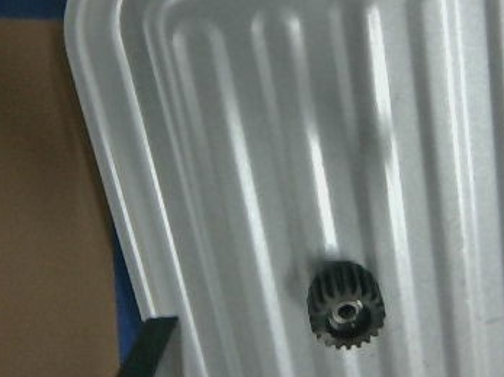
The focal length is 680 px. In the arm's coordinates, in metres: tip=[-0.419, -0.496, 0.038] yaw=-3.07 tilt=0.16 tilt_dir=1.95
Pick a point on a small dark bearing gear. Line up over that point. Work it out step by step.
Small dark bearing gear: pixel (343, 300)
Going straight down, the gripper lands at: (352, 268)
Offset right in the picture ≈ -0.002 m
Offset up in the picture ≈ -0.007 m
Picture right, in the arm's axes = (cos(yaw), sin(yaw)) = (cos(-3.07), sin(-3.07)) = (-0.997, -0.072)
Picture up, in the arm's axes = (-sin(yaw), cos(yaw)) = (0.072, -0.997)
Move = offset right · picture right + offset up · picture up = -0.002 · (-0.997, -0.072) + (-0.007) · (0.072, -0.997) = (0.001, 0.007) m
Goal = tip + move = (-0.419, -0.496) + (0.001, 0.007) = (-0.418, -0.489) m
Distance to move = √(0.001² + 0.007²) = 0.007 m
Lined up before moving (within 0.02 m)? 0.007 < 0.02, so yes
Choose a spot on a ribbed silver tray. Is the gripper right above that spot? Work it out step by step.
Ribbed silver tray: pixel (481, 83)
Going straight down, the gripper lands at: (352, 268)
Offset right in the picture ≈ 0.035 m
Offset up in the picture ≈ 0.053 m
Picture right, in the arm's axes = (cos(yaw), sin(yaw)) = (cos(-3.07), sin(-3.07)) = (-0.997, -0.072)
Picture up, in the arm's axes = (-sin(yaw), cos(yaw)) = (0.072, -0.997)
Move = offset right · picture right + offset up · picture up = 0.035 · (-0.997, -0.072) + 0.053 · (0.072, -0.997) = (-0.031, -0.055) m
Goal = tip + move = (-0.419, -0.496) + (-0.031, -0.055) = (-0.450, -0.551) m
Distance to move = √((-0.031)² + (-0.055)²) = 0.063 m
Lined up (within 0.02 m)? 0.063 ≥ 0.02, so no
